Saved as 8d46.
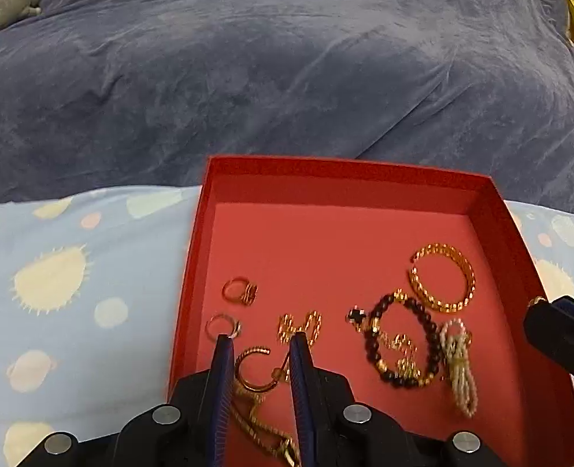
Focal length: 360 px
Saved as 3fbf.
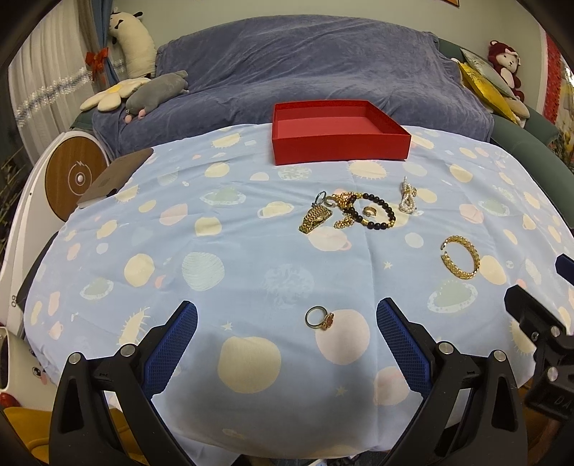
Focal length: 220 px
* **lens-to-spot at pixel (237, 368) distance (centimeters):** 15.7
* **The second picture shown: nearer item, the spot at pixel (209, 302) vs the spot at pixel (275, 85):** spot at pixel (209, 302)
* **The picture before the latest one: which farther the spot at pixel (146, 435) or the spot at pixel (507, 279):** spot at pixel (507, 279)
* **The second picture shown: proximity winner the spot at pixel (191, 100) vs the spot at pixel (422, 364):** spot at pixel (422, 364)
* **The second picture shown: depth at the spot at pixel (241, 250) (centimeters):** 24.0
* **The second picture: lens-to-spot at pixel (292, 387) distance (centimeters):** 14.5
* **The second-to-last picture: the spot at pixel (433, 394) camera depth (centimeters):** 20.4
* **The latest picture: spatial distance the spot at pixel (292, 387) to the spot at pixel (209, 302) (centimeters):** 10.9
